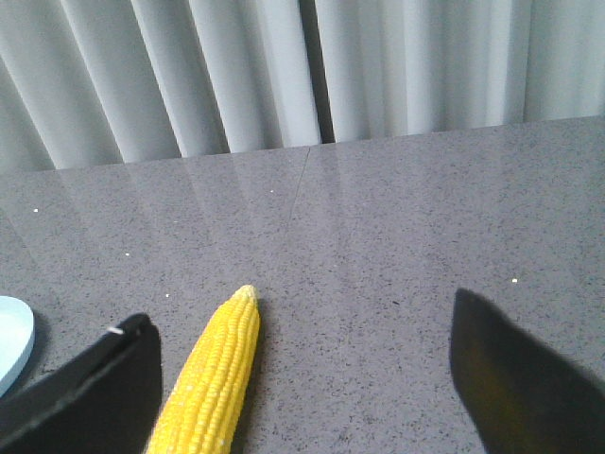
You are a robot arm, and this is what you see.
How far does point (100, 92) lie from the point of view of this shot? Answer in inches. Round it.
29

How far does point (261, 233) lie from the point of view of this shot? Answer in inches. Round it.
22

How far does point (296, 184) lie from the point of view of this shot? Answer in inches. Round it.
25

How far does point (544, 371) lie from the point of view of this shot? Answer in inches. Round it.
3

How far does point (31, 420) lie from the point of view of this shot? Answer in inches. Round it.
3

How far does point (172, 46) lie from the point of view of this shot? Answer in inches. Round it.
27

